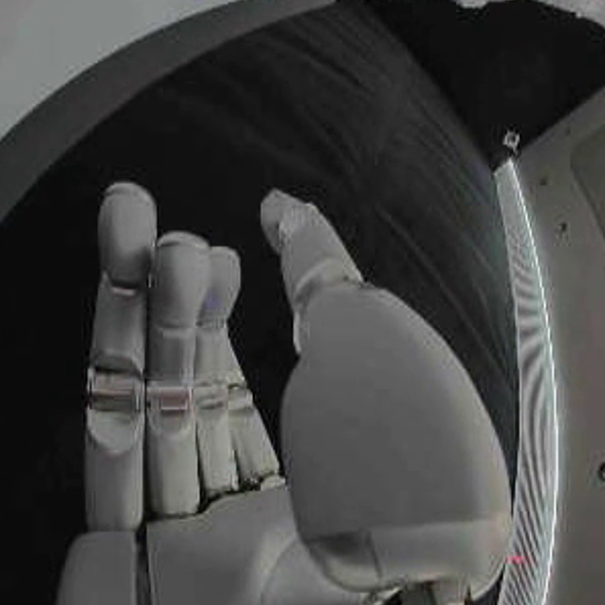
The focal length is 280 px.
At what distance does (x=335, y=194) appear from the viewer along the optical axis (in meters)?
0.924

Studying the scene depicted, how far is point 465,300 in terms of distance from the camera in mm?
1218

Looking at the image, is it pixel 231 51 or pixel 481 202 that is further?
pixel 481 202

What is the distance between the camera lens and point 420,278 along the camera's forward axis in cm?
105.3

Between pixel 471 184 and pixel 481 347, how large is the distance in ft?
3.606

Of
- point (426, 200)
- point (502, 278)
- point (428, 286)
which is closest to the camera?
point (428, 286)

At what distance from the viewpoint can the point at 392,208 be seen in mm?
1082

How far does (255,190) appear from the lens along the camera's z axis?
0.753 m

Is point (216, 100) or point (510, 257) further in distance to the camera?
point (510, 257)

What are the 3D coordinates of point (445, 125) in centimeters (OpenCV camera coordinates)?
(111.5, -111.4, 182.5)

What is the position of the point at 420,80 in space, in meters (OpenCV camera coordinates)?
(0.982, -1.469, 1.881)

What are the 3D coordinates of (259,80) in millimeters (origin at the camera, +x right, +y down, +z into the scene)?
(-151, -676, 904)

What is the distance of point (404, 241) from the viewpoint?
41.71 inches

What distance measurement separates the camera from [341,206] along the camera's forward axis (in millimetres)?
921

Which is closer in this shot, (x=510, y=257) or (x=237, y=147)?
(x=237, y=147)

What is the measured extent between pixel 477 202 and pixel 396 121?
2.820ft

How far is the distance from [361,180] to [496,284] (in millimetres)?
1155

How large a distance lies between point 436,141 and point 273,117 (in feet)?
4.178

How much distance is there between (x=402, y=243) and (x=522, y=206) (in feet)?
6.150

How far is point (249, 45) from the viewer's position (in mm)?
938

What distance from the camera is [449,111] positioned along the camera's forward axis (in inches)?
80.50

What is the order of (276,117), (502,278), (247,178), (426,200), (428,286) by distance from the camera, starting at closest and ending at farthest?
(247,178) → (276,117) → (428,286) → (426,200) → (502,278)

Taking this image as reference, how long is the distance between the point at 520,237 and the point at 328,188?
1976 millimetres
